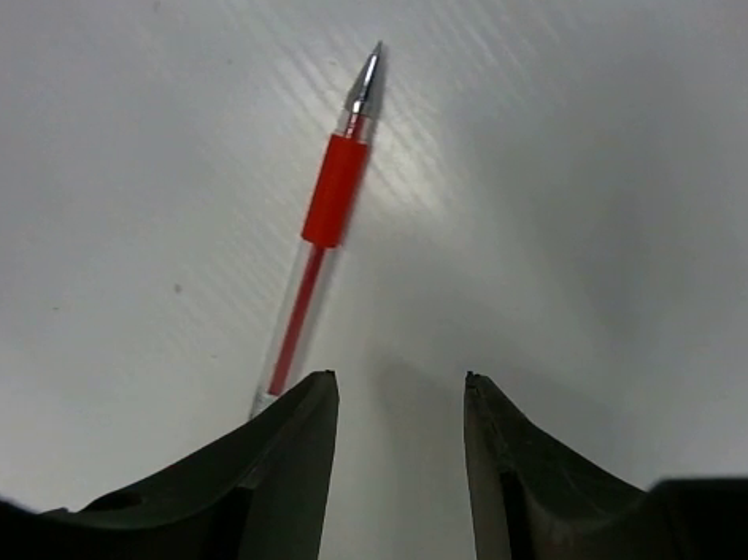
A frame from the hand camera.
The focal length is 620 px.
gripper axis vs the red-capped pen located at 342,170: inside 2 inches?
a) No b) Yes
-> b
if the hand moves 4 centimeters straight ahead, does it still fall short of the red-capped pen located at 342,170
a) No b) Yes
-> b
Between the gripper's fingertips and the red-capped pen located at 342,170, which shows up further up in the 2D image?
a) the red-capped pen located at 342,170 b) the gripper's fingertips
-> a
